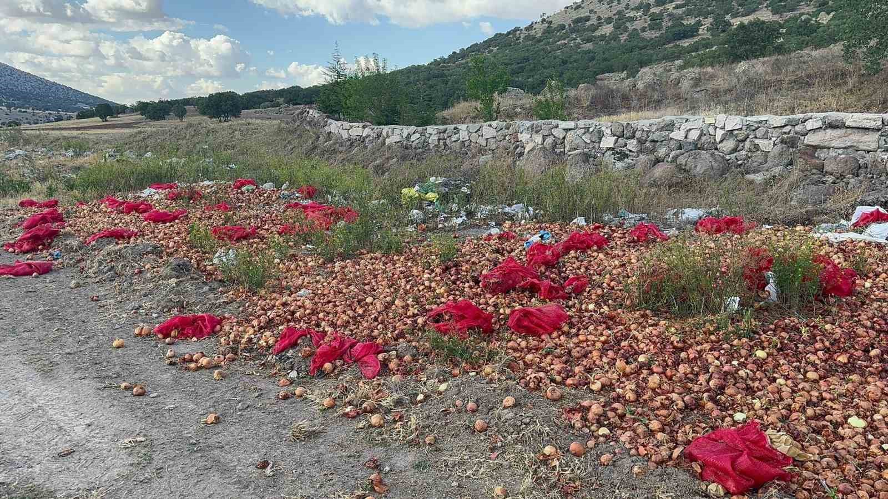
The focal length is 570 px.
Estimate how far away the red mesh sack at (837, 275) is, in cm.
398.4
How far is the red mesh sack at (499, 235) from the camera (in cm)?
647.3
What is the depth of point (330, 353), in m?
3.918
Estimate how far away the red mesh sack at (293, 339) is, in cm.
421.1
